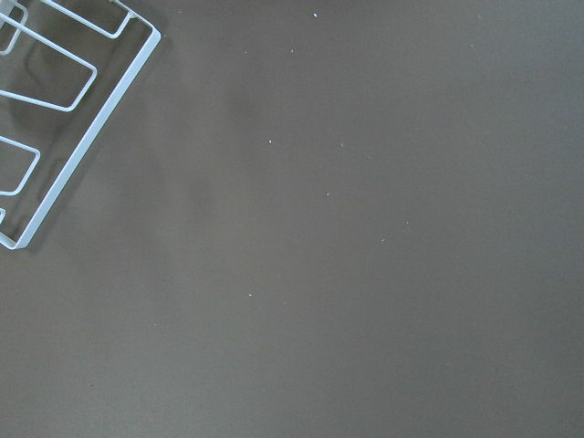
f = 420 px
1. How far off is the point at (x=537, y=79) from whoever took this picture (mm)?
342 millimetres
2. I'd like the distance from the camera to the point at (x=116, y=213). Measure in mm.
369 millimetres
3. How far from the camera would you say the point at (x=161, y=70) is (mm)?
362 millimetres
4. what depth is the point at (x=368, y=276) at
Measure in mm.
356 millimetres
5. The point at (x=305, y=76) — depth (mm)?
354 millimetres
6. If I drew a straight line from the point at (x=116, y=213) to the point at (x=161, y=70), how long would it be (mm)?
129 millimetres
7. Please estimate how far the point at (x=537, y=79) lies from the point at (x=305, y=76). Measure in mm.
188 millimetres
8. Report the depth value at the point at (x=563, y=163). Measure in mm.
343 millimetres
